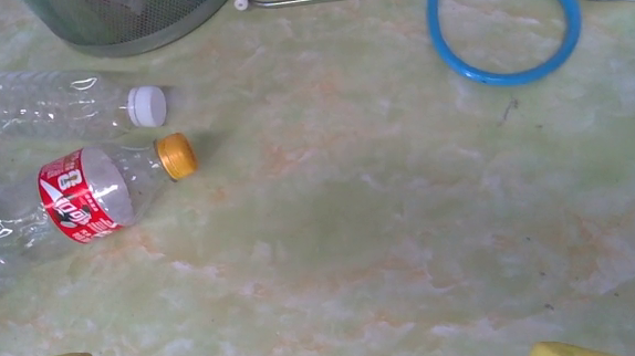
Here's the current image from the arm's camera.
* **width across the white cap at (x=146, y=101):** 3 cm
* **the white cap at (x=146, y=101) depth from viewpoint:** 33 cm
